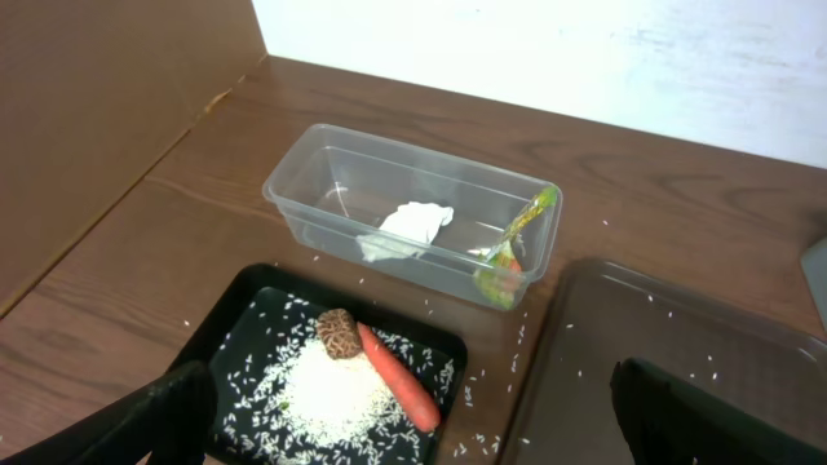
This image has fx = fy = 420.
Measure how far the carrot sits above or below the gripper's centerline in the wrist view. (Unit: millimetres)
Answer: Down by 247 mm
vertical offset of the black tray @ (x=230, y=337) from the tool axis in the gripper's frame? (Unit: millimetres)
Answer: Down by 233 mm
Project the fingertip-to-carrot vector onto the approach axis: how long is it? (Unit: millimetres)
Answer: 212 mm
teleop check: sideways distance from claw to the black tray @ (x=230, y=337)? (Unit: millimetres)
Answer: Left by 205 mm
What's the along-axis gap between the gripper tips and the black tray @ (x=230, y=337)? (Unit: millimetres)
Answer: 290 mm
